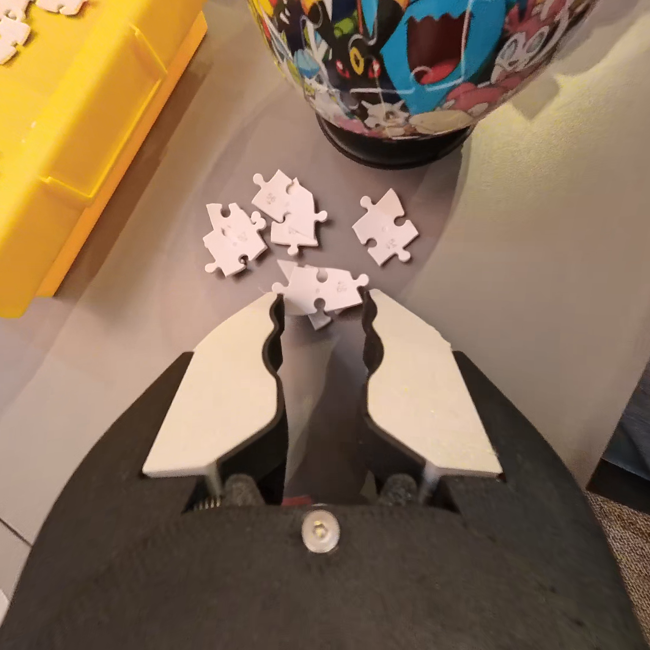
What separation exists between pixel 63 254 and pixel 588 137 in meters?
0.280

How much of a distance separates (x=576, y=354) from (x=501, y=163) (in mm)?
101

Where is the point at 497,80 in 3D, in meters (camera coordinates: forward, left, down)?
(0.091, -0.052, -0.073)

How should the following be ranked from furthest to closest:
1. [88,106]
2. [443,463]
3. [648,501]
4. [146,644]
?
[648,501]
[88,106]
[443,463]
[146,644]

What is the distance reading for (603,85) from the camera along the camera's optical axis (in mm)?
155

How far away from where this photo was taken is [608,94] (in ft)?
0.507

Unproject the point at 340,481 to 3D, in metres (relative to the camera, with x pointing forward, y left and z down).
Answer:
(0.146, -0.007, 0.074)

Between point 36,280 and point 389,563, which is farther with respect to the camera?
point 36,280

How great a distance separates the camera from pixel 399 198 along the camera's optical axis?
0.524 feet

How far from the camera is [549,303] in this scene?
146mm

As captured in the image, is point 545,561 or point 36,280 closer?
point 545,561

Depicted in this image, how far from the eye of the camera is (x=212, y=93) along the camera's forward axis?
0.179m

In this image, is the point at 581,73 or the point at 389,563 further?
the point at 581,73

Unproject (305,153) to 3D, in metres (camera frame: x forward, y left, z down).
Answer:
(0.168, 0.011, -0.096)

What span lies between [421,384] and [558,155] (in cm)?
15.6

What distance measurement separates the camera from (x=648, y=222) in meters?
0.146

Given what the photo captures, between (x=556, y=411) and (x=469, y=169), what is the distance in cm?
12.5

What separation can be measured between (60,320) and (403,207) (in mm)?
199

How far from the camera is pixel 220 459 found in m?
0.063

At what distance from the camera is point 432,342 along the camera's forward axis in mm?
95

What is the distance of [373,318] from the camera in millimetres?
112

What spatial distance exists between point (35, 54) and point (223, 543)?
0.304 m

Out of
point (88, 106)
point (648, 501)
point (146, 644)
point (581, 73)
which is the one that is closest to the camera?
point (146, 644)
